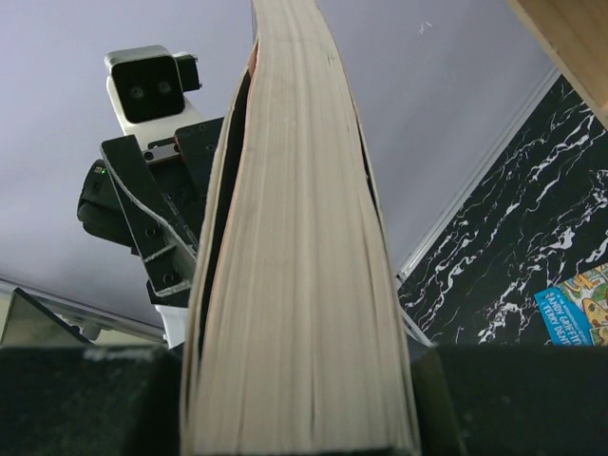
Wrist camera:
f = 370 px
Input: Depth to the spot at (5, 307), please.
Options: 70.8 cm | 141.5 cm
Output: 70.8 cm
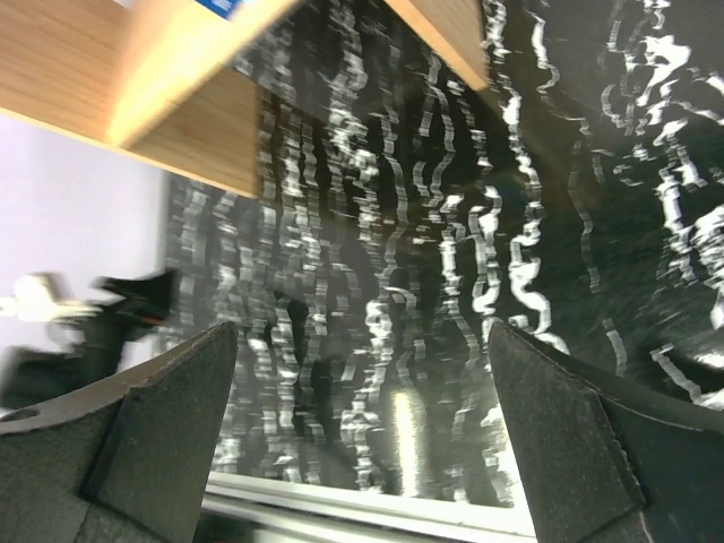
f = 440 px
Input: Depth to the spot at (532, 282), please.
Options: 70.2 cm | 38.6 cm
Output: 38.6 cm
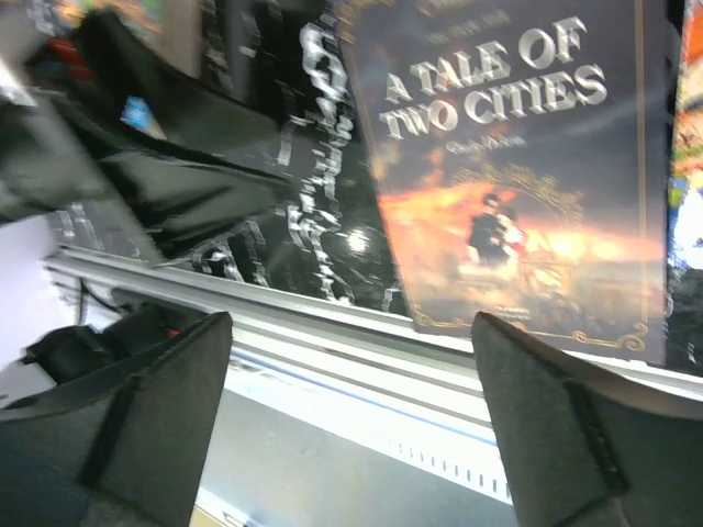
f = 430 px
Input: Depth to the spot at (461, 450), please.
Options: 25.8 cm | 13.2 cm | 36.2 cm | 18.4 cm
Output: 36.2 cm
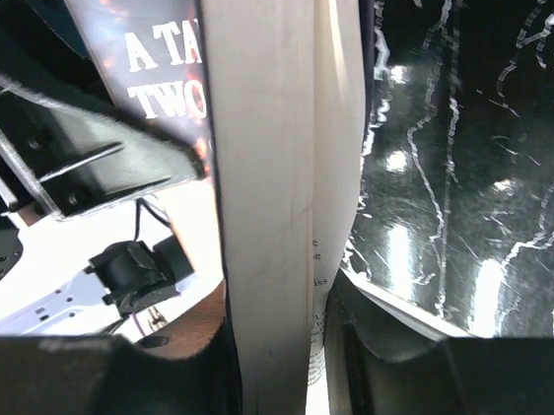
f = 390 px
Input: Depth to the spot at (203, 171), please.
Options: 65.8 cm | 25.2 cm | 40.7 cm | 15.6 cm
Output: 15.6 cm
